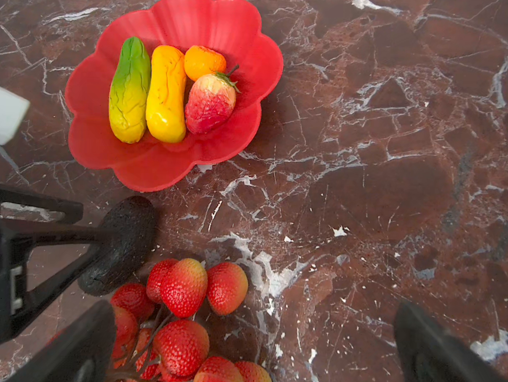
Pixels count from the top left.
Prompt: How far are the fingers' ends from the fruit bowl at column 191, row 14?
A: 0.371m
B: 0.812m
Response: A: 0.371m

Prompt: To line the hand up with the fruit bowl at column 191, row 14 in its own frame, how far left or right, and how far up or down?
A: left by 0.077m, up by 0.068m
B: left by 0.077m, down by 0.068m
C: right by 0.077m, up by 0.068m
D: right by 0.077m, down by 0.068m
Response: A: left by 0.077m, up by 0.068m

